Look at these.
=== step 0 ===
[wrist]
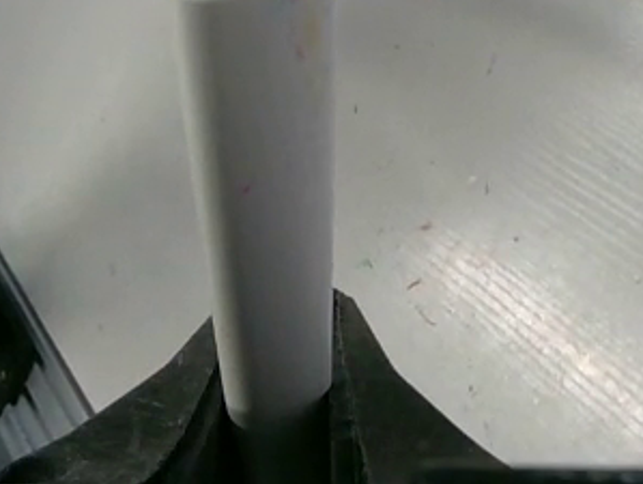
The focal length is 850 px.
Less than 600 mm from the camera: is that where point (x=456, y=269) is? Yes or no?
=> Yes
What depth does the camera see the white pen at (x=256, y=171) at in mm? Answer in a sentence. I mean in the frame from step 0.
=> From the lens, the white pen at (x=256, y=171) is about 72 mm away.
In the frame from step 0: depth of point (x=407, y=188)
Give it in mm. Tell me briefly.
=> The depth of point (x=407, y=188) is 404 mm.
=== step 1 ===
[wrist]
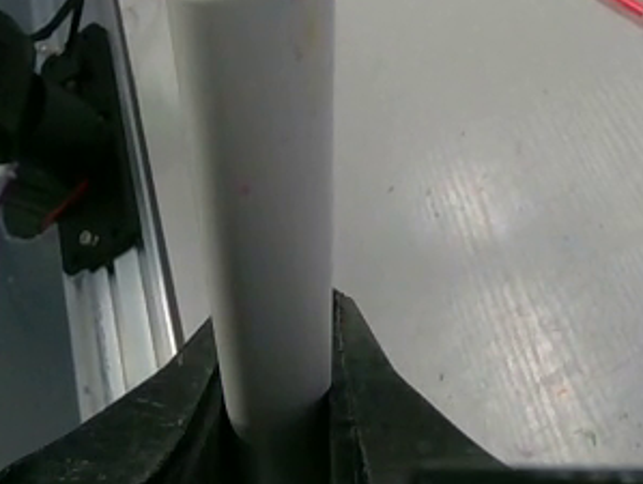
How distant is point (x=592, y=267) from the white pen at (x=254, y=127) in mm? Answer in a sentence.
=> The real-world distance between the white pen at (x=254, y=127) and point (x=592, y=267) is approximately 353 mm.
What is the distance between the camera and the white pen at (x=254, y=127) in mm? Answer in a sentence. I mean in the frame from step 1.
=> Relative to the camera, the white pen at (x=254, y=127) sits at a depth of 71 mm.
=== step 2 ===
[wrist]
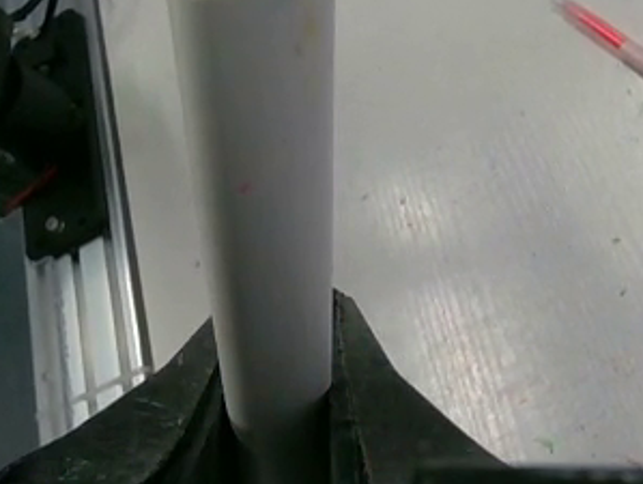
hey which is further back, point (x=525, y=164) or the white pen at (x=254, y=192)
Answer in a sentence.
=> Between point (x=525, y=164) and the white pen at (x=254, y=192), the object deeper in the scene is point (x=525, y=164).
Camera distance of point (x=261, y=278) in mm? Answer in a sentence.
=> From the viewpoint of this photo, point (x=261, y=278) is 83 mm away.
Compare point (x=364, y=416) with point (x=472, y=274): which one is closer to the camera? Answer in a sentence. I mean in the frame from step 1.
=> Weighing point (x=364, y=416) against point (x=472, y=274) for camera distance, the nearer is point (x=364, y=416).
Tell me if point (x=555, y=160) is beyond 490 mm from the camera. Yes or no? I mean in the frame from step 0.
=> No
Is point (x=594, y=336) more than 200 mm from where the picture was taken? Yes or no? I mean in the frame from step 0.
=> Yes
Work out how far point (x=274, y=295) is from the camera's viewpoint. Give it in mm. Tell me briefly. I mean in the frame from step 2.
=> The range from the camera to point (x=274, y=295) is 85 mm.
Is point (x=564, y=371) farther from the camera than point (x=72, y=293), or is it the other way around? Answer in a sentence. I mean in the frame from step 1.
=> Given point (x=564, y=371) and point (x=72, y=293), the farther one from the lens is point (x=72, y=293).
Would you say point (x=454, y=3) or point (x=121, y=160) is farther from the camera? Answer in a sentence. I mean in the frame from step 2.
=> Comparing point (x=121, y=160) and point (x=454, y=3), the more distant object is point (x=121, y=160).
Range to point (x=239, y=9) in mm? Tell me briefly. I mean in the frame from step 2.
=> Point (x=239, y=9) has a depth from the camera of 61 mm.
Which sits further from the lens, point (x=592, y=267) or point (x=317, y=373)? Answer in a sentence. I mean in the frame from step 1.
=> Ranking point (x=317, y=373) and point (x=592, y=267) by depth, the farther comes out as point (x=592, y=267).
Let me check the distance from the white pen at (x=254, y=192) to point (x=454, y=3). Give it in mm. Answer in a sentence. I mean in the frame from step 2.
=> The 3D distance between the white pen at (x=254, y=192) and point (x=454, y=3) comes to 447 mm.
